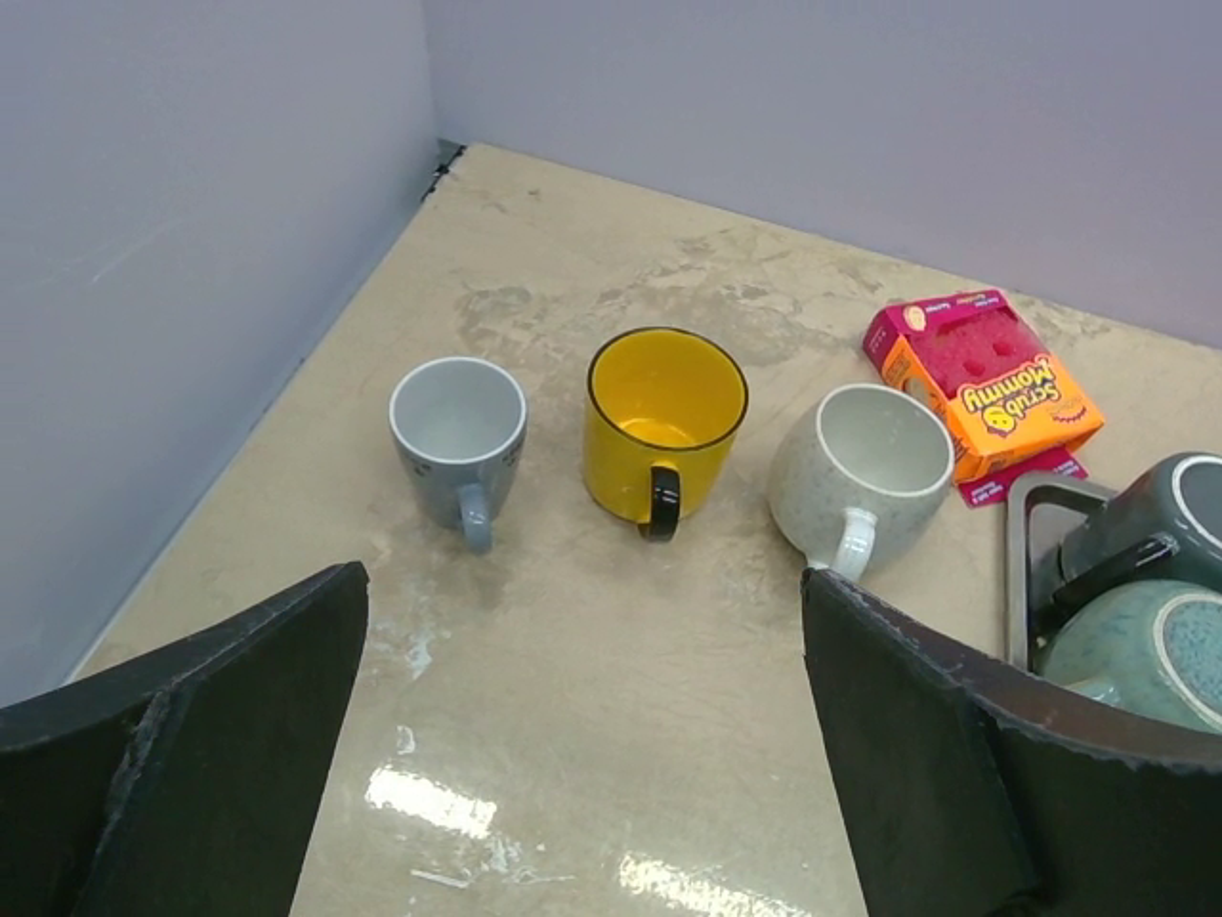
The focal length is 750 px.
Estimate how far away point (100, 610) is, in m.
0.397
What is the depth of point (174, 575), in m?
0.400
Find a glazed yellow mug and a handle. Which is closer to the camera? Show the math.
Glazed yellow mug: at (663, 390), depth ≈ 46.4 cm
Handle: at (663, 478), depth ≈ 37.9 cm
Depths: 37.9 < 46.4
Closer to the camera: handle
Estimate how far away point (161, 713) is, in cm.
8.1
